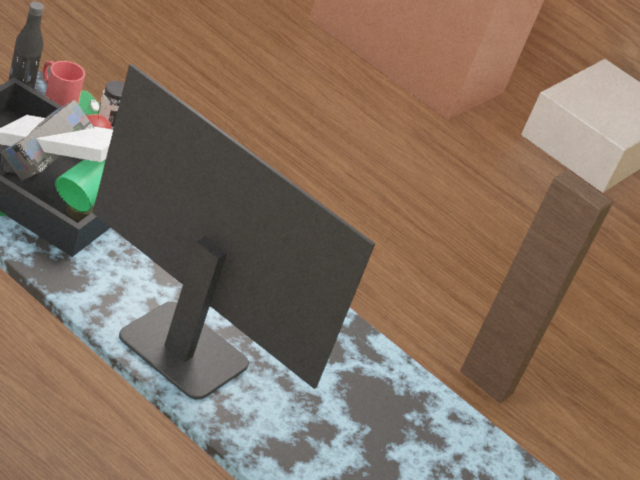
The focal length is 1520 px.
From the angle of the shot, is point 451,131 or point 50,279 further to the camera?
point 451,131

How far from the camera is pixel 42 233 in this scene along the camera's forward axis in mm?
3063

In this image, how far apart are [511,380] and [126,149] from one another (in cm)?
190.2

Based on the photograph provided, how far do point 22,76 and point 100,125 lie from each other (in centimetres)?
21.8

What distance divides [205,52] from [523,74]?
131.0 cm

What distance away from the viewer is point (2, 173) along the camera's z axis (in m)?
3.182

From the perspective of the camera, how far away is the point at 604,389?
463.6 centimetres

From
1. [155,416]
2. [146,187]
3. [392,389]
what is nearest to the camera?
[146,187]

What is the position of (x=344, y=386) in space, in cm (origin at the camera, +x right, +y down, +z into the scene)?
(4.8, 28.8, 299.4)

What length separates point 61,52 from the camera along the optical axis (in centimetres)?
516.5

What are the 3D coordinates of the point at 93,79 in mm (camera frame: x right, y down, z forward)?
(-759, -538, 5099)

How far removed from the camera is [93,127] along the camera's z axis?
125.69 inches

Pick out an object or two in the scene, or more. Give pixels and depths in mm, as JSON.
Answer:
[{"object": "mug", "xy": [63, 81], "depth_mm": 3349}, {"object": "cup", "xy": [80, 184], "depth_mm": 3061}]

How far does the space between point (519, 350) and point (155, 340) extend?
1663 millimetres

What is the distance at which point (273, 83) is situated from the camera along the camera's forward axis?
212.20 inches

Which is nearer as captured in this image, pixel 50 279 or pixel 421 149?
pixel 50 279

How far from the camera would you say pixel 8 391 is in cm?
395.0

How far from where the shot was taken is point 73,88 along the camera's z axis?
3368mm
